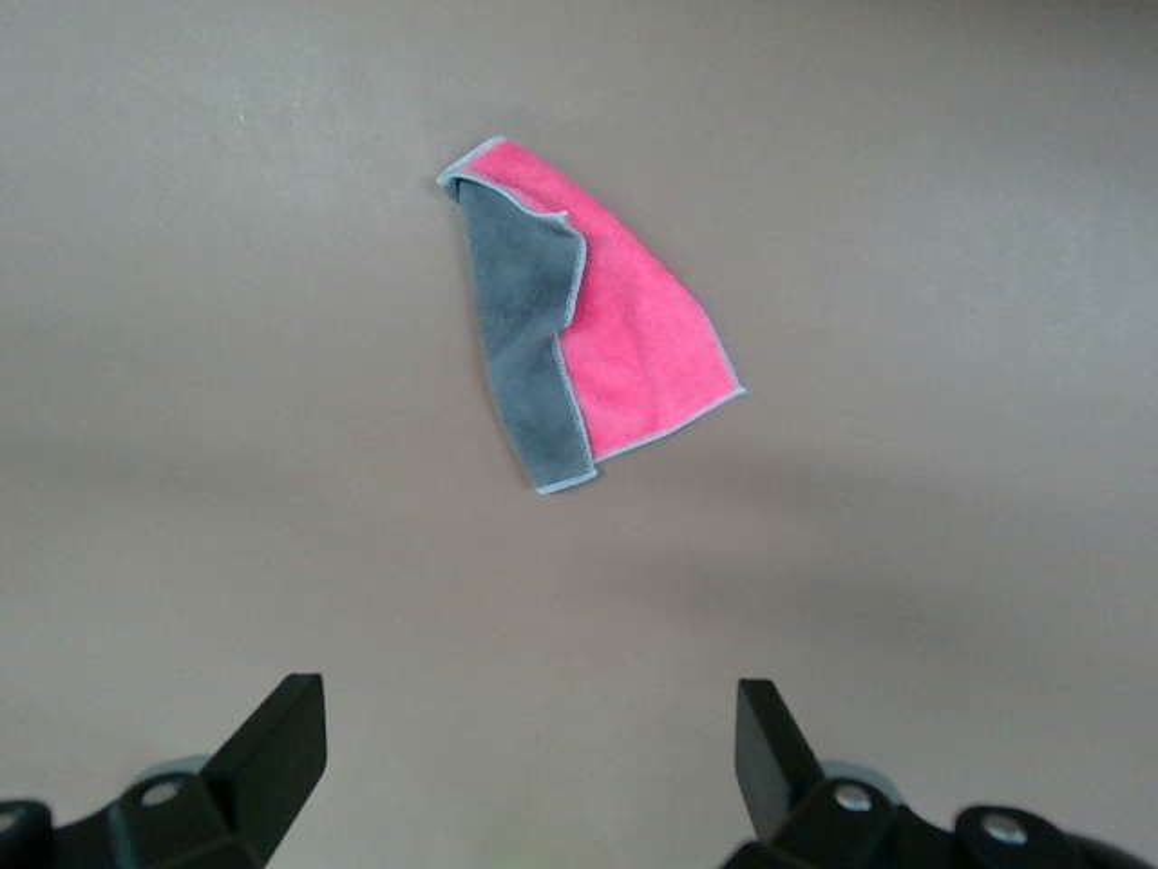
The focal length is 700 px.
<question>Give a pixel on the towel, and its distance along the optical axis in mm. (Use 'null' if it's out of view.)</question>
<answer>(579, 319), 501 mm</answer>
